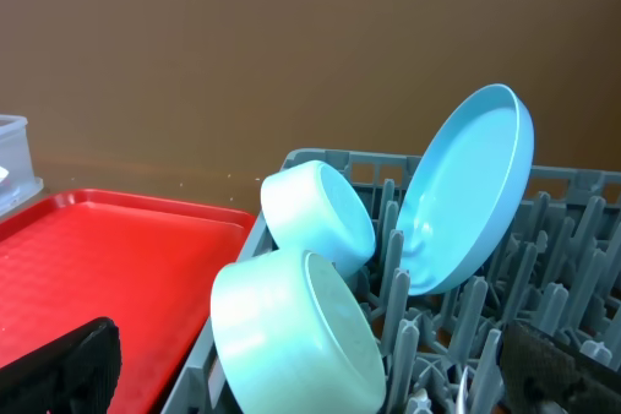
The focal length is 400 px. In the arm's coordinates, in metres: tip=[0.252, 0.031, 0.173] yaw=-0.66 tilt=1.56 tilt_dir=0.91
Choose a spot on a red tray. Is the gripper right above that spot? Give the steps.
Red tray: pixel (113, 255)
Going straight down, the gripper lands: below the image
Gap right in the image: about -0.209 m
Gap up in the image: about 0.287 m
Image right, in the arm's axes = (cos(yaw), sin(yaw)) = (cos(-0.66), sin(-0.66)) = (0.790, -0.613)
Image up, in the arm's axes = (-sin(yaw), cos(yaw)) = (0.613, 0.790)
Move = gap right * image right + gap up * image up = -0.209 * (0.790, -0.613) + 0.287 * (0.613, 0.790) = (0.011, 0.355) m
New position = tip + move = (0.252, 0.031) + (0.011, 0.355) = (0.263, 0.386) m
Distance to move = sqrt(0.011^2 + 0.355^2) = 0.355 m
Lined up (within 0.02 m)? 0.355 >= 0.02, so no
